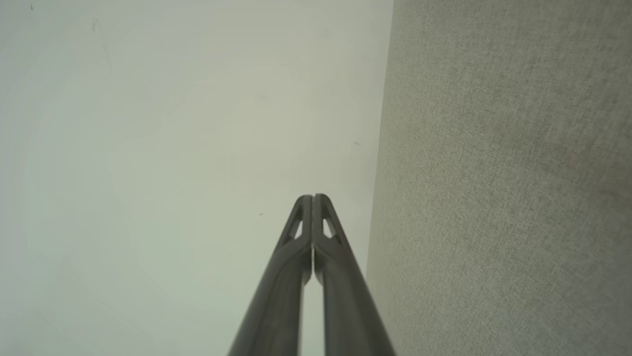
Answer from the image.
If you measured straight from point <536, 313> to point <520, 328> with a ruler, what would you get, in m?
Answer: About 0.019m.
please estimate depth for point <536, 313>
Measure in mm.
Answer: About 145mm.
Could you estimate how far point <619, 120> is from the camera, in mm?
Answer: About 108mm.
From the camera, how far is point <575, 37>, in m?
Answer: About 0.125m.
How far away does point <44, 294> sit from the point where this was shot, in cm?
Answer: About 55.7cm.
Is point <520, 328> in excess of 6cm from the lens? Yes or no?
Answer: Yes.
